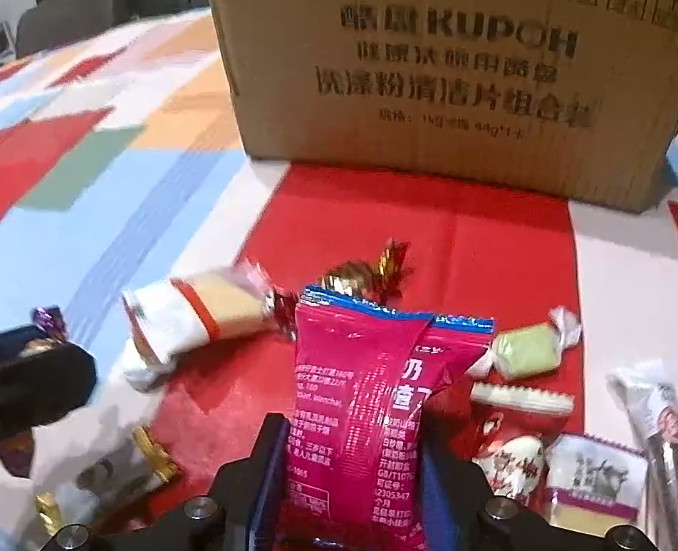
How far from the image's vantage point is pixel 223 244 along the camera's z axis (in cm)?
21.1

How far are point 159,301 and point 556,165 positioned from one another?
0.20 m

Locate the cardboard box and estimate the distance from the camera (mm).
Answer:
[456, 51], 171 mm

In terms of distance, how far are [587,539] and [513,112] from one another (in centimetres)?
18.0

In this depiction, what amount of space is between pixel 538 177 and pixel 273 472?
0.634 feet

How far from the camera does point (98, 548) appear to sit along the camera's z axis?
63mm

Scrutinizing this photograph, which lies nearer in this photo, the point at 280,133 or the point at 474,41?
the point at 474,41

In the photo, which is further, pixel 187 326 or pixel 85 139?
pixel 85 139

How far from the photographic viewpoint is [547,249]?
19.2 centimetres

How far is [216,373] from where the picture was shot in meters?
0.16

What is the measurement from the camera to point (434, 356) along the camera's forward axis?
101mm

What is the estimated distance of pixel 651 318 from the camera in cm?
16.0

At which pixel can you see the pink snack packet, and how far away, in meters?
(371,422), 0.094 meters

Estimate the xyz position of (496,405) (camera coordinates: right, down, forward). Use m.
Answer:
(0.050, 0.041, 0.130)

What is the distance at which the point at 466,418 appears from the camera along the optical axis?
0.14 m

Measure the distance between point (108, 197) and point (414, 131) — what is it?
0.19 metres

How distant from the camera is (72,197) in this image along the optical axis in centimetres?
26.2

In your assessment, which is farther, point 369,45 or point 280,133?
point 280,133

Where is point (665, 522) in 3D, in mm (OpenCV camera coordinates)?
(109, 80, 99)
